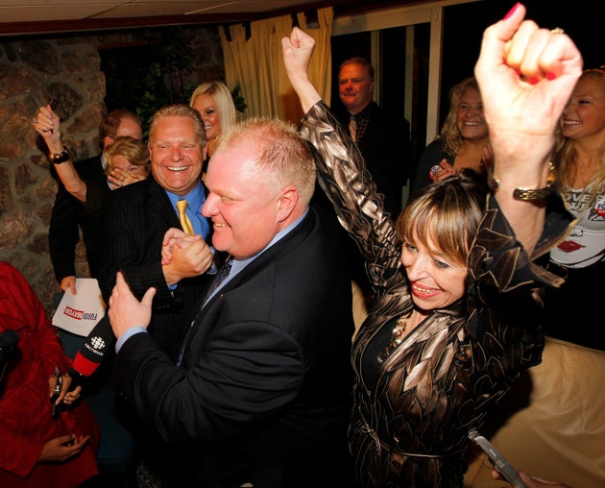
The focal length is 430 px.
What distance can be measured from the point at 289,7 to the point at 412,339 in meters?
3.58

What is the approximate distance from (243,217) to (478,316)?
69 cm

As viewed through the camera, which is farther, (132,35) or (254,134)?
(132,35)

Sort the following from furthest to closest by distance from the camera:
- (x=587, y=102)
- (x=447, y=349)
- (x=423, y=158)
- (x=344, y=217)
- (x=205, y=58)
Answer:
(x=205, y=58)
(x=423, y=158)
(x=587, y=102)
(x=344, y=217)
(x=447, y=349)

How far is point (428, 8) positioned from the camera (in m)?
3.52

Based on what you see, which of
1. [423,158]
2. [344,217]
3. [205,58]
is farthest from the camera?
[205,58]

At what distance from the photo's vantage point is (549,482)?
1208mm

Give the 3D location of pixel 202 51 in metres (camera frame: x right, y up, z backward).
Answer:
(-1.08, 2.07, -4.66)

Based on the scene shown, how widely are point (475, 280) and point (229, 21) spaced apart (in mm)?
4266

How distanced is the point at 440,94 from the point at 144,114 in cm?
256

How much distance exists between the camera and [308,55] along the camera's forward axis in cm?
154

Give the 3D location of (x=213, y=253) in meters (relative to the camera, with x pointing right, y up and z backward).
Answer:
(-0.39, -0.04, -1.88)

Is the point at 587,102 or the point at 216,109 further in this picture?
the point at 216,109

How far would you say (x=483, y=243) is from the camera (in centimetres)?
80

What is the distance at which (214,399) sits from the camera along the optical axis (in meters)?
1.10

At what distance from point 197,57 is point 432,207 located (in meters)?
4.18

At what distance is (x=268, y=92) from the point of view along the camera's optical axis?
15.2ft

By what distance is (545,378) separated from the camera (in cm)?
195

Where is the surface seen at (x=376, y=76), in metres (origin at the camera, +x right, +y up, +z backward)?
(0.75, 1.68, -4.33)

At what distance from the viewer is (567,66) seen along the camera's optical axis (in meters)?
0.63

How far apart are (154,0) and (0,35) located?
3.76ft

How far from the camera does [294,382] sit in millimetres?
1127

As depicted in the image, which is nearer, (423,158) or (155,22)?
(423,158)
